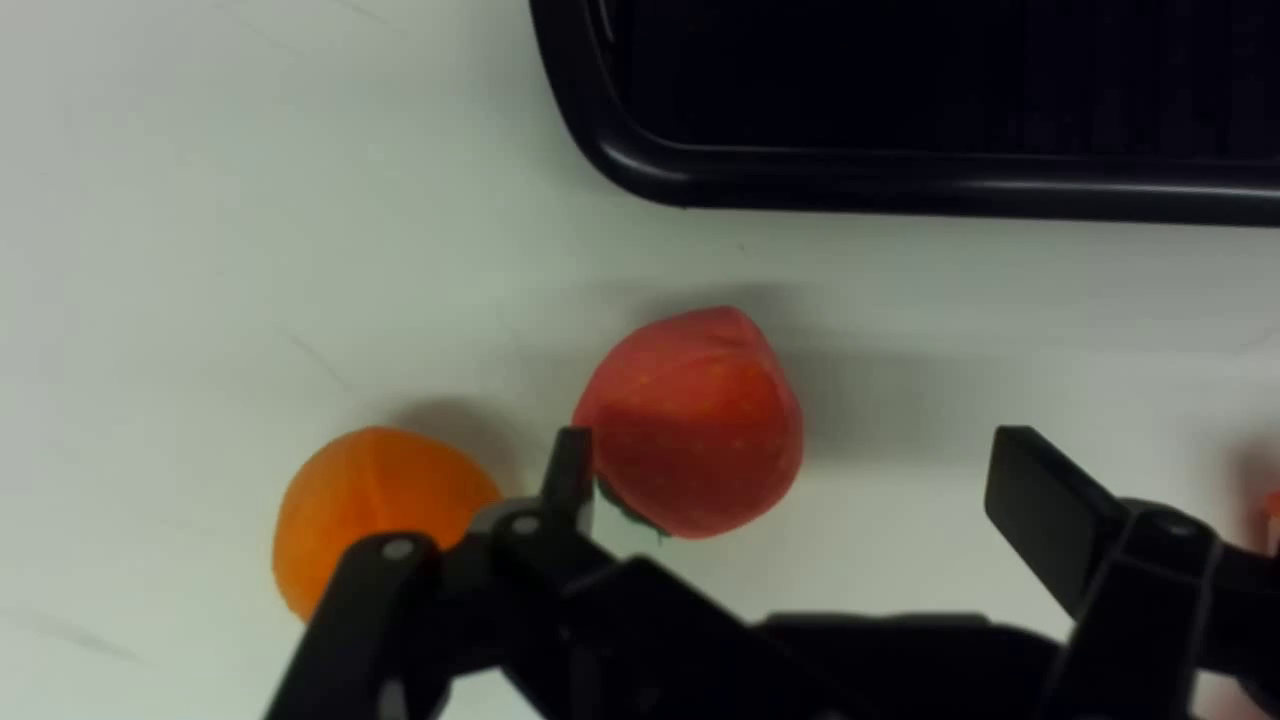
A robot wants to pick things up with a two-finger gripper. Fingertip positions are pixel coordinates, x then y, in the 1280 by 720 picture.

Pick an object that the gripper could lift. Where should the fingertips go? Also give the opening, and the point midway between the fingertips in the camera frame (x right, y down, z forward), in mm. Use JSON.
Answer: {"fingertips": [[544, 398], [835, 441]], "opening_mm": 75, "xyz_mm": [11, 14, 188]}

